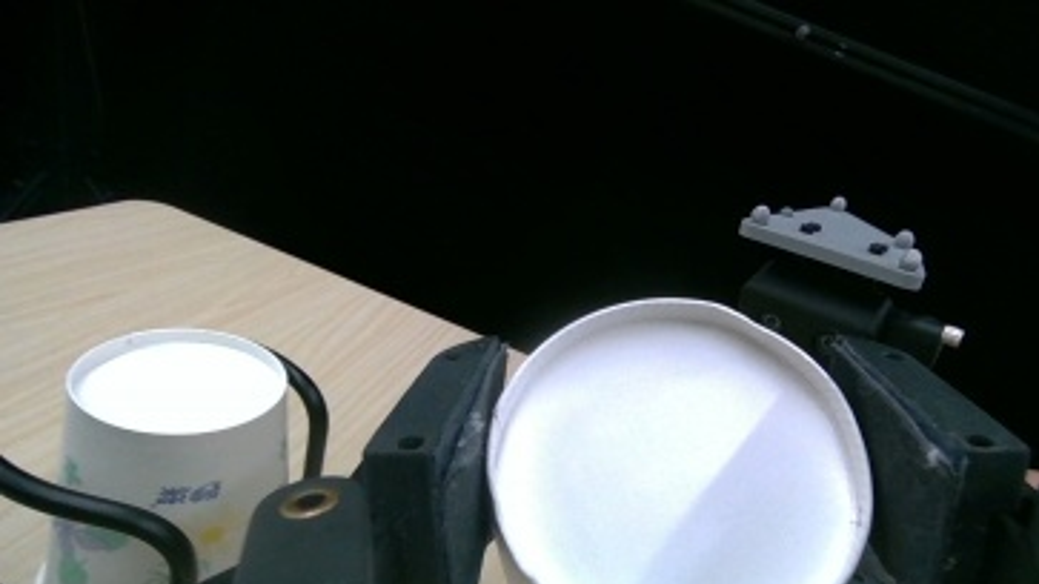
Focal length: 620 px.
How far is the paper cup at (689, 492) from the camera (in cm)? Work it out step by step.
Actual size ≈ 4.8 cm
Edge pixels: (493, 492), (868, 492)
Size in the image = 868 - 493 = 375 px
Distance from the camera = focal length * actual size / size in the image = 620 * 4.8 / 375 = 7.9 cm
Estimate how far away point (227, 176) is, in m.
1.14
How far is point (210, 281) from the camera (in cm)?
48.1
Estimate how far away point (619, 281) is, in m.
1.04
